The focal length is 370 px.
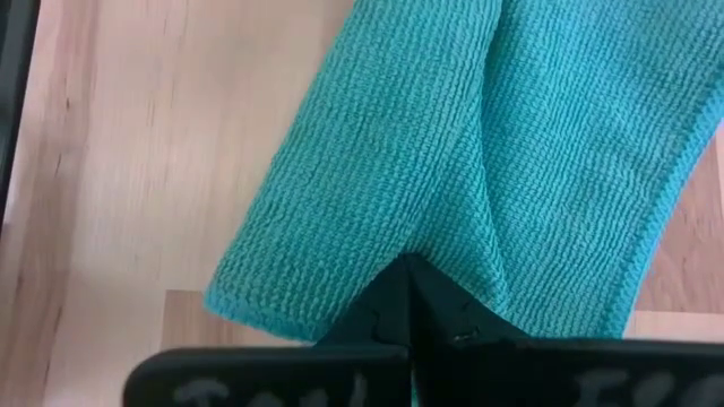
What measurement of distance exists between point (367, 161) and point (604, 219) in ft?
0.21

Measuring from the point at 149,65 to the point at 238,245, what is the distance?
0.06 metres

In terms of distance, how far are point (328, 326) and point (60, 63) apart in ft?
0.34

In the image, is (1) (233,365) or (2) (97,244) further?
(2) (97,244)

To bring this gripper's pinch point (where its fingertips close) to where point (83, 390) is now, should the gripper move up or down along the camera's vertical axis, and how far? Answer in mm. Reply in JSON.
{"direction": "down", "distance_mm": 29}

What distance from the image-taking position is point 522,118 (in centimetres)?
9.7

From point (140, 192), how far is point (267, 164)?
0.04 meters

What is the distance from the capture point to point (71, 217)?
3.81 inches

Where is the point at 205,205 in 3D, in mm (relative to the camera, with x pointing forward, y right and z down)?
(95, -41, 0)

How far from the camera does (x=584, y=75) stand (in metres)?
0.10

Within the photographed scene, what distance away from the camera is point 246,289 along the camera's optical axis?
8.9 centimetres

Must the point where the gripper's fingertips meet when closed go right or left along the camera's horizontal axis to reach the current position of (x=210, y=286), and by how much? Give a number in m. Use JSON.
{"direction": "left", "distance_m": 0.047}

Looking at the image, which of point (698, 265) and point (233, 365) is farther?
point (698, 265)

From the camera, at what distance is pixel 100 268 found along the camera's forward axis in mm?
96

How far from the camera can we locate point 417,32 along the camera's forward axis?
0.09m

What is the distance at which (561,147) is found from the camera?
3.79 inches

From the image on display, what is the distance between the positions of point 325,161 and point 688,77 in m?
0.10

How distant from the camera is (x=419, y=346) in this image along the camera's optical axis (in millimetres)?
82

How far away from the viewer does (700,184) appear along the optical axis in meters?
0.10

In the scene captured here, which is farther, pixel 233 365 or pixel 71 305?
pixel 71 305

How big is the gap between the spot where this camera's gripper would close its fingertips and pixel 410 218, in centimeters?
2.3

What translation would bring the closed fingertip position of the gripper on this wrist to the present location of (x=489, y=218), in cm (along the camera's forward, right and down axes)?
(-1.6, 2.1, -1.5)

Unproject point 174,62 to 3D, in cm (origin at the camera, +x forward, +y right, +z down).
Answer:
(10.1, -5.2, -4.0)

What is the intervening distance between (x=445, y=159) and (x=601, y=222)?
44 mm

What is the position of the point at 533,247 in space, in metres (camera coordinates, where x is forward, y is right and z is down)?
(0.094, 0.044, 0.011)
